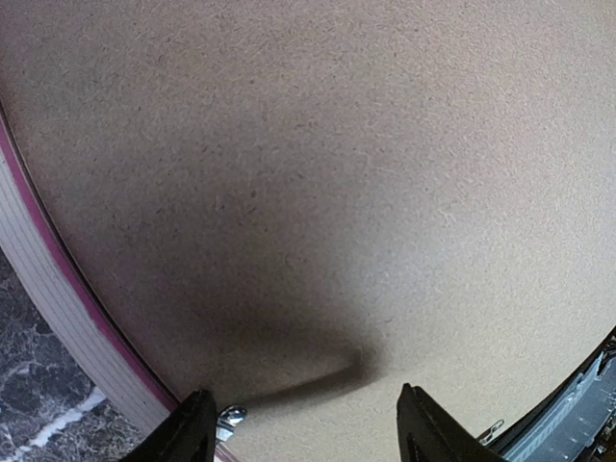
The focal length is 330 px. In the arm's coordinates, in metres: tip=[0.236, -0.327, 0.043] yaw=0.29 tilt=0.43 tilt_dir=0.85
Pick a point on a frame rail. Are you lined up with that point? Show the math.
Frame rail: at (58, 290)
Spot straight below the gripper: (296, 388)
Gap right in the image ≈ -0.069 m
Gap up in the image ≈ 0.041 m
Image right, in the arm's axes = (cos(yaw), sin(yaw)) = (cos(0.29), sin(0.29)) = (0.958, 0.286)
Image up, in the arm's axes = (-sin(yaw), cos(yaw)) = (-0.286, 0.958)
Move = gap right × image right + gap up × image up = -0.069 × (0.958, 0.286) + 0.041 × (-0.286, 0.958) = (-0.078, 0.020) m
Goal = tip + move = (0.236, -0.327) + (-0.078, 0.020) = (0.158, -0.307) m
Distance to move = √((-0.078)² + 0.020²) = 0.081 m
Lined up (within 0.02 m)? 0.081 ≥ 0.02, so no
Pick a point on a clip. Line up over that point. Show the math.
Clip: at (232, 417)
Spot straight below the gripper: (296, 388)
Gap right in the image ≈ -0.022 m
Gap up in the image ≈ -0.010 m
Image right, in the arm's axes = (cos(yaw), sin(yaw)) = (cos(0.29), sin(0.29)) = (0.958, 0.286)
Image up, in the arm's axes = (-sin(yaw), cos(yaw)) = (-0.286, 0.958)
Move = gap right × image right + gap up × image up = -0.022 × (0.958, 0.286) + (-0.010) × (-0.286, 0.958) = (-0.018, -0.016) m
Goal = tip + move = (0.236, -0.327) + (-0.018, -0.016) = (0.218, -0.343) m
Distance to move = √((-0.018)² + (-0.016)²) = 0.024 m
Lined up before the move (within 0.02 m)? 0.024 ≥ 0.02, so no
